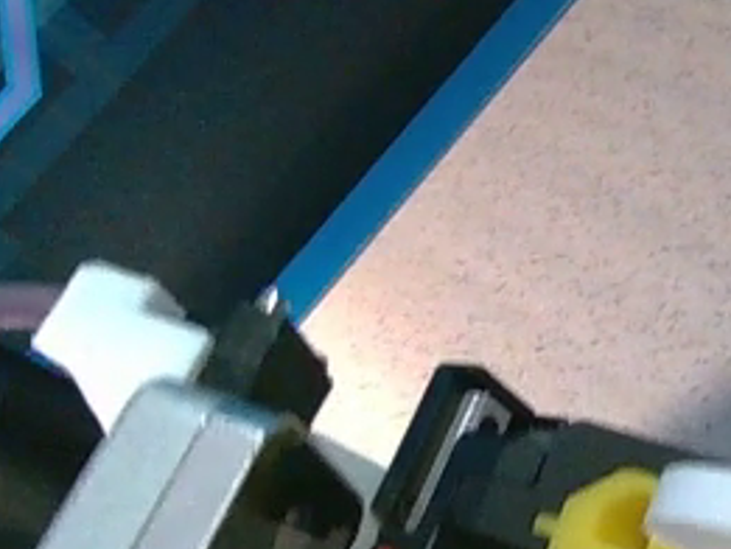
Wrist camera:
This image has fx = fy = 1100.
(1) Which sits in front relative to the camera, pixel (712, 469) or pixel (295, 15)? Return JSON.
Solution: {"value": "pixel (712, 469)"}
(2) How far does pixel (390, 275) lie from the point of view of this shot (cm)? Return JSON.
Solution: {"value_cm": 71.7}
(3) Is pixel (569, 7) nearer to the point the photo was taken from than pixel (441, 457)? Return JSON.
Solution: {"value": false}
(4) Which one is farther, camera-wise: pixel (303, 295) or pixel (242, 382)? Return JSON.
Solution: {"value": "pixel (303, 295)"}
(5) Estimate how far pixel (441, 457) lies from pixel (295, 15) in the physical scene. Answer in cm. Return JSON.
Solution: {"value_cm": 58.0}
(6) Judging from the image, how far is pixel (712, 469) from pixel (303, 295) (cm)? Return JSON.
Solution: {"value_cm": 64.9}
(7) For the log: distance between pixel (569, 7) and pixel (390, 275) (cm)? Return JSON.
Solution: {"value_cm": 23.0}
